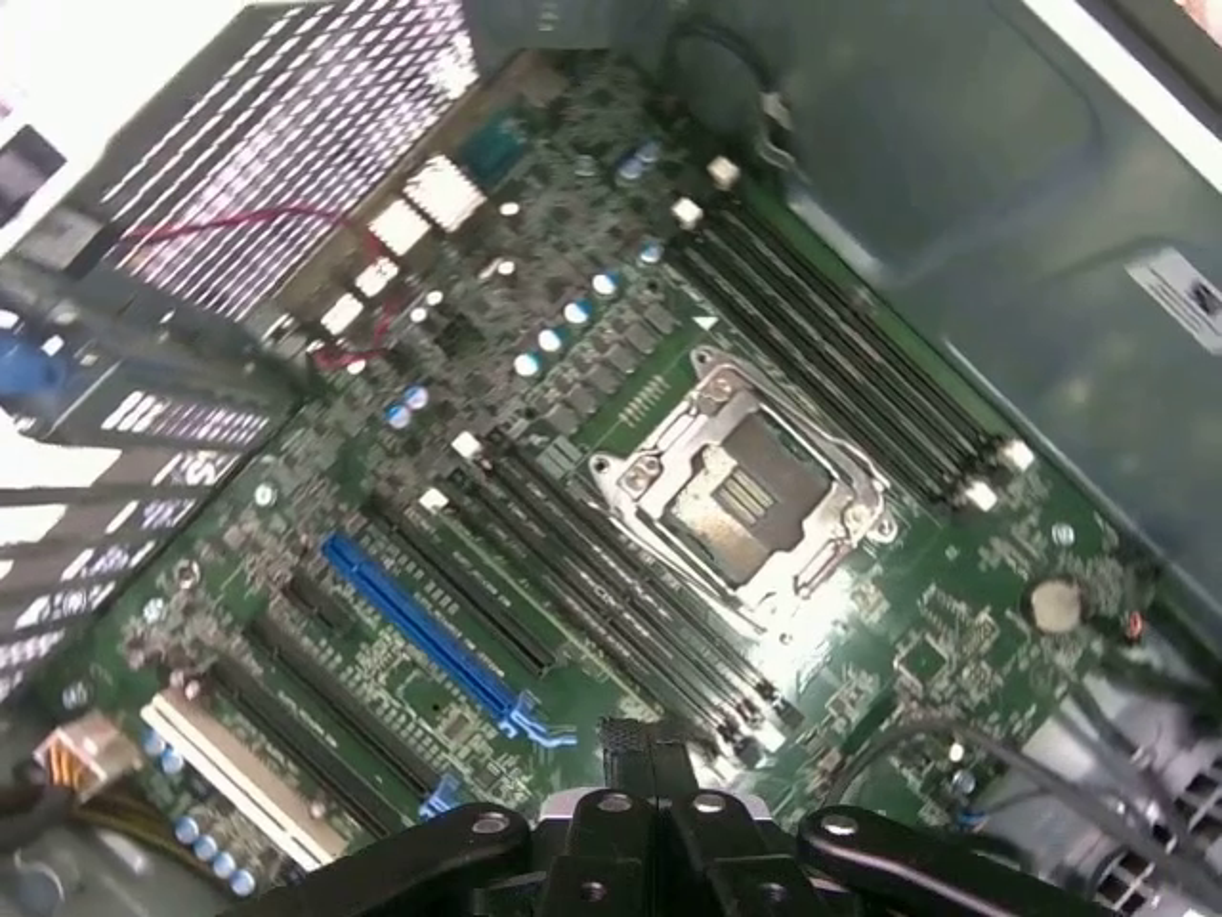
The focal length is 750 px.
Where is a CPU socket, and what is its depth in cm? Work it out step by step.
Pixel: (739, 491)
Edges: (658, 424), (835, 567)
Size in the image = sqrt((835 - 658)^2 + (567 - 424)^2) = 228 px
Real size: about 8.6 cm
Depth = focal length * real size / size in the image = 750 * 8.6 / 228 = 28.3 cm
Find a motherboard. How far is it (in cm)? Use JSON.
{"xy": [642, 469], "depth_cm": 28.2}
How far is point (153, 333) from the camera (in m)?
0.202
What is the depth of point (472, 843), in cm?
9.5
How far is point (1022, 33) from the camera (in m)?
0.160
